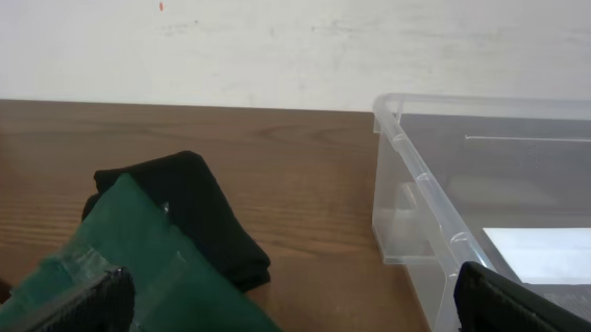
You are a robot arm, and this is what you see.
Q: So how far away from us is the spot at (511, 298) in this picture in m? Return JSON.
A: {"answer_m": 0.073}
Q: Who's farther from the camera here, the spot at (396, 253) or the pale wall @ (286, 26)? Return JSON.
A: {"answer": "pale wall @ (286, 26)"}
Q: Tell me the distance between the spot at (403, 311) and the green garment @ (161, 285). Give it in m. Return JSON.
A: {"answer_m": 0.189}
Q: Figure out whether the spot at (282, 273) or the spot at (129, 303) is nearer the camera. Return JSON.
A: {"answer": "spot at (129, 303)"}
